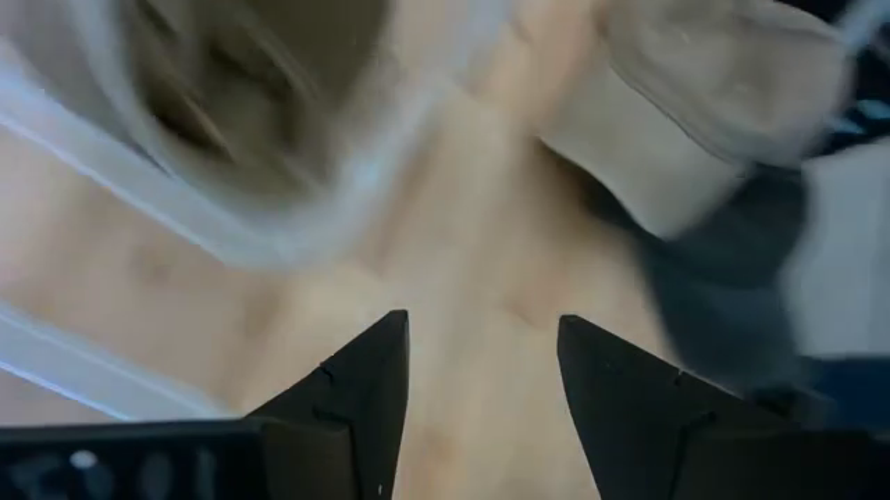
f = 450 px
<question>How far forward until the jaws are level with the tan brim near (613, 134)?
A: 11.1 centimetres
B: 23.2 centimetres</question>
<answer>B</answer>
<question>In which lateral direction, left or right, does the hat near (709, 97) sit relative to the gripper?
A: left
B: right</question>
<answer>B</answer>
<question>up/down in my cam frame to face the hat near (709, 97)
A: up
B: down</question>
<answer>A</answer>
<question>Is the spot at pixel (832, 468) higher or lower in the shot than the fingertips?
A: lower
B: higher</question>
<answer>A</answer>
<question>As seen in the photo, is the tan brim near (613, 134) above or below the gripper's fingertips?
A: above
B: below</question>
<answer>A</answer>
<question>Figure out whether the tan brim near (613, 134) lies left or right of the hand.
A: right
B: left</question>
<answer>A</answer>
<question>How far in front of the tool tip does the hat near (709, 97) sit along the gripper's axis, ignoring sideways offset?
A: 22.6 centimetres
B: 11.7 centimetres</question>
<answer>A</answer>
